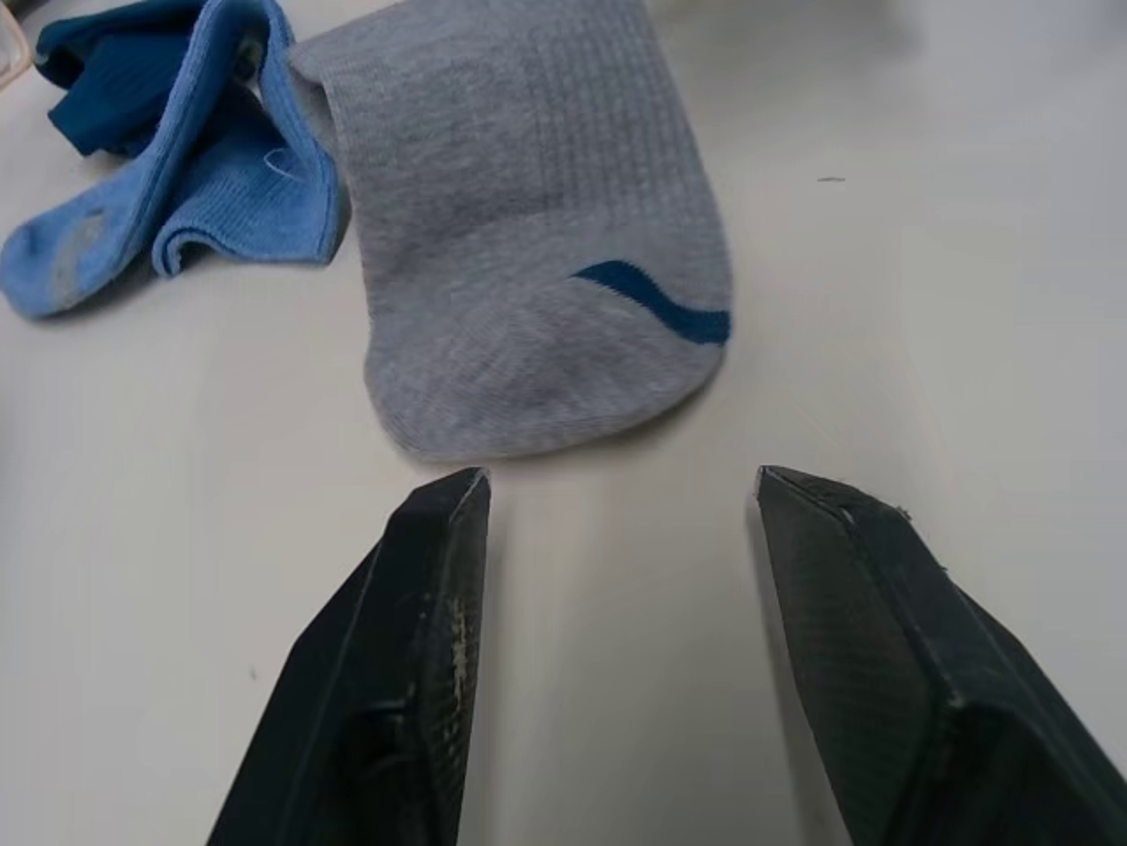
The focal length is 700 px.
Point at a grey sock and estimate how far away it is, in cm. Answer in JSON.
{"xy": [511, 141], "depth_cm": 15.0}
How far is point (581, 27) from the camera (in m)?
0.15
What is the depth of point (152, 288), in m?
0.21
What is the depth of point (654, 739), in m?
0.10
